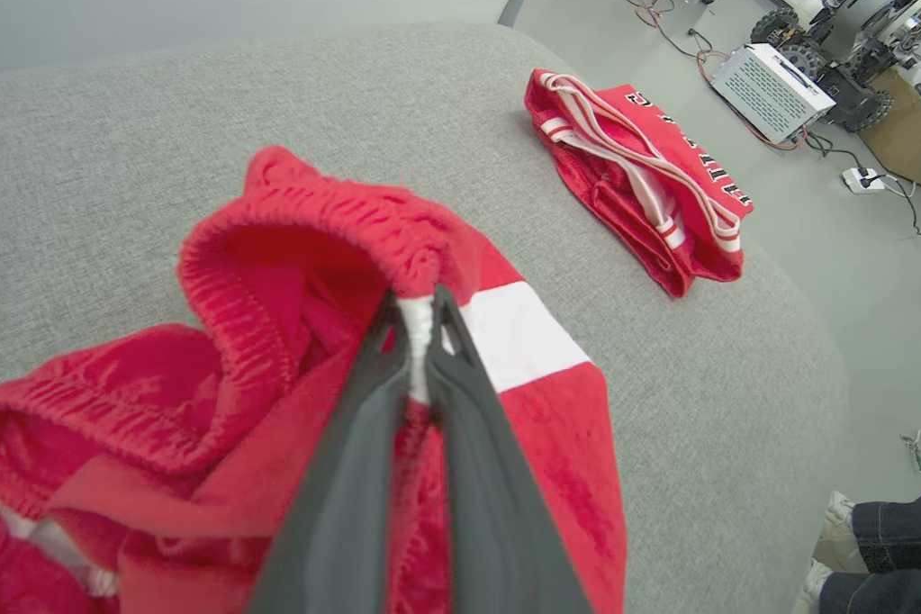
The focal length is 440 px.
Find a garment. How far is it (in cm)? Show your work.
Location: (641, 174)
Edges: (541, 69), (739, 276)
Size in the image = sqrt((739 - 541)**2 + (276 - 69)**2) = 286 px
Physical size ~ 18.7 cm
Depth = focal length * physical size / size in the image = 440 * 18.7 / 286 = 28.8 cm
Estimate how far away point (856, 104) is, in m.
1.68
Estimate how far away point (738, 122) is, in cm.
159.5
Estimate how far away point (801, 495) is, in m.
0.25
